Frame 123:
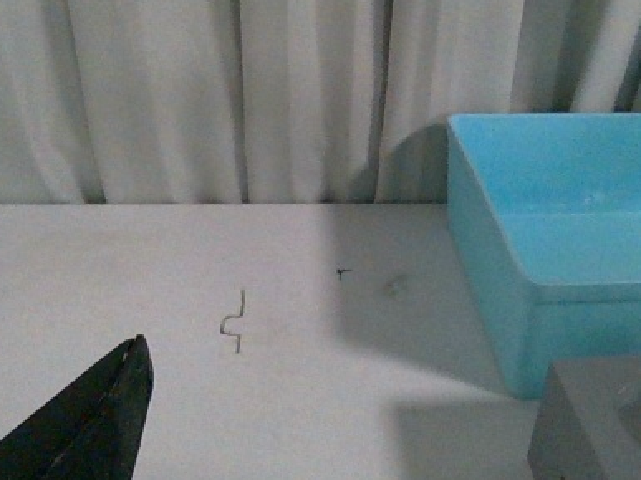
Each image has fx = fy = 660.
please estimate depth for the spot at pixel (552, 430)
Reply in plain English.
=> Roughly 0.348 m from the viewpoint.
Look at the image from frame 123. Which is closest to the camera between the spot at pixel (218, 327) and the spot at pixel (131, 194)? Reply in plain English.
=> Going with the spot at pixel (218, 327).
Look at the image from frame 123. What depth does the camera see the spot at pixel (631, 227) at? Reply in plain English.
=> It's 0.598 m away.
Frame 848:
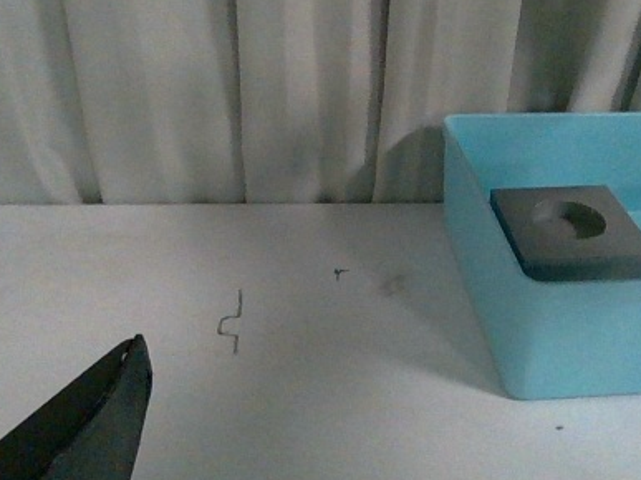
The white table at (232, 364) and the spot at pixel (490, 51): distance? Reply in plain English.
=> Around 0.321 m, point to point.
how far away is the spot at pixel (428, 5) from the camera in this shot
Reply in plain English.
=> Somewhere near 0.500 m.
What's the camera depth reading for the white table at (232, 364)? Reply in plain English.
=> Estimated at 0.463 m.
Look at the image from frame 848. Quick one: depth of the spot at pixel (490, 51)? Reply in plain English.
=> It's 0.532 m away.
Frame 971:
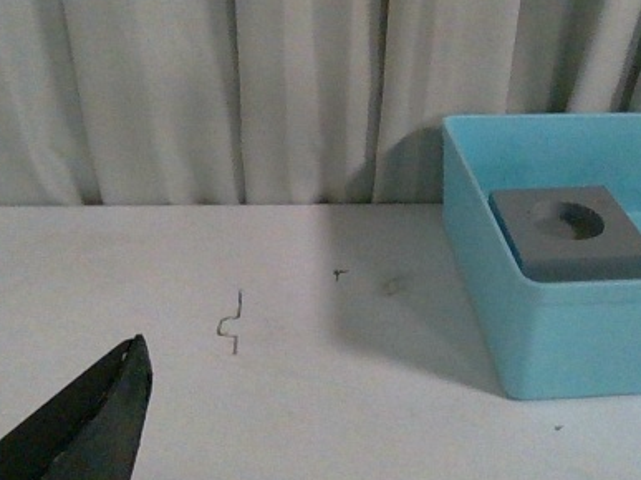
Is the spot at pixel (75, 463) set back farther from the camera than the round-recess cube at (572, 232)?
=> No
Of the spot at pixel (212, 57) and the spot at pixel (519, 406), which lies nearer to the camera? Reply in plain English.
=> The closer one is the spot at pixel (519, 406).
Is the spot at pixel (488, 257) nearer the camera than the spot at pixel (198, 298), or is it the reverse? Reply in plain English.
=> Going with the spot at pixel (488, 257).
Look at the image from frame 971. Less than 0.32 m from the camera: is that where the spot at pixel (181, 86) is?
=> No
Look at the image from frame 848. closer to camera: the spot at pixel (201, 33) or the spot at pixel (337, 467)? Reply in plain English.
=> Should be the spot at pixel (337, 467).
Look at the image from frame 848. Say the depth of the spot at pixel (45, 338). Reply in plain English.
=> It's about 0.487 m away.
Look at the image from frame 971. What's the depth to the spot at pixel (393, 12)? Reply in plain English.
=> About 0.511 m.
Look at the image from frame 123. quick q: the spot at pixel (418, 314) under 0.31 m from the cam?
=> No
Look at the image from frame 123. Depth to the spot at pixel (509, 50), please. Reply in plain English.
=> Around 0.533 m.
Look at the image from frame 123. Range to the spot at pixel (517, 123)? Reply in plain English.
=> 0.562 m, roughly.
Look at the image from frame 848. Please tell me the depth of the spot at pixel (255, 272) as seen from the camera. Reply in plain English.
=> About 0.546 m from the camera.
